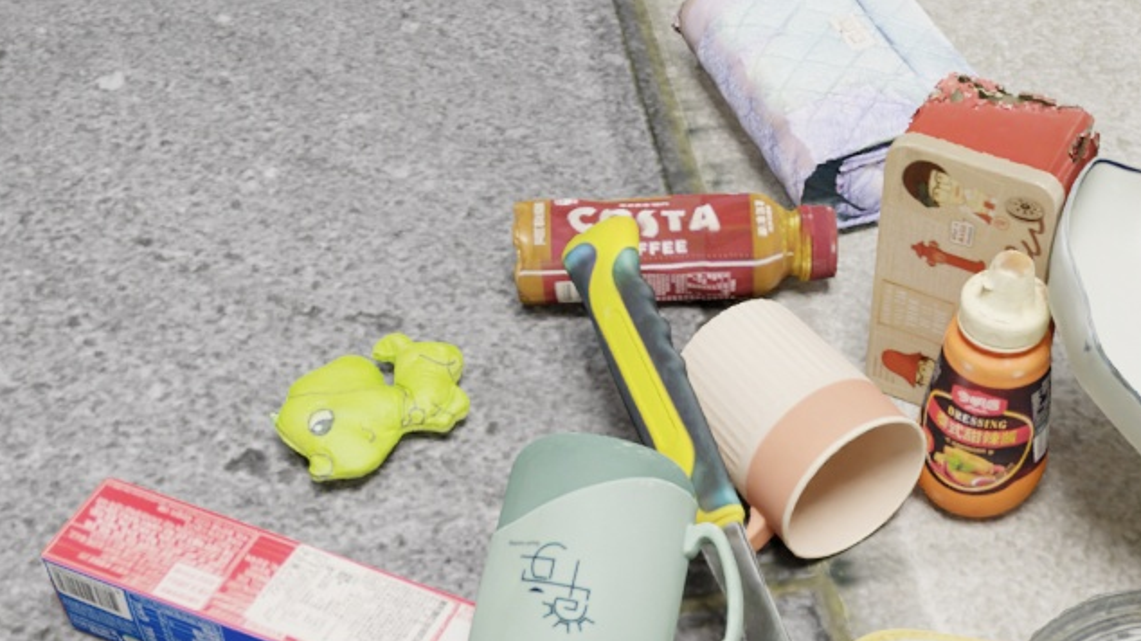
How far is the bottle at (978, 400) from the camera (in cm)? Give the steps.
Edges: (1001, 251), (984, 519)
Physical size ~ 12.6 cm
Apparent size = sqrt((1001 - 984)**2 + (519 - 251)**2) = 269 px
Focal length ~ 1650 px
Depth = focal length * physical size / apparent size = 1650 * 12.6 / 269 = 77.3 cm
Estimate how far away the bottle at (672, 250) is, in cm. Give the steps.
Edges: (514, 252), (838, 244)
Physical size ~ 17.7 cm
Apparent size = sqrt((838 - 514)**2 + (252 - 244)**2) = 324 px
Depth = focal length * physical size / apparent size = 1650 * 17.7 / 324 = 90.1 cm
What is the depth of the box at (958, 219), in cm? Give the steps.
Edges: (1026, 95), (899, 400)
Physical size ~ 16.4 cm
Apparent size = sqrt((1026 - 899)**2 + (400 - 95)**2) = 330 px
Depth = focal length * physical size / apparent size = 1650 * 16.4 / 330 = 82.0 cm
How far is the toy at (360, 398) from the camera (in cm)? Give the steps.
Edges: (283, 442), (461, 353)
Physical size ~ 10.2 cm
Apparent size = sqrt((461 - 283)**2 + (442 - 353)**2) = 199 px
Depth = focal length * physical size / apparent size = 1650 * 10.2 / 199 = 84.6 cm
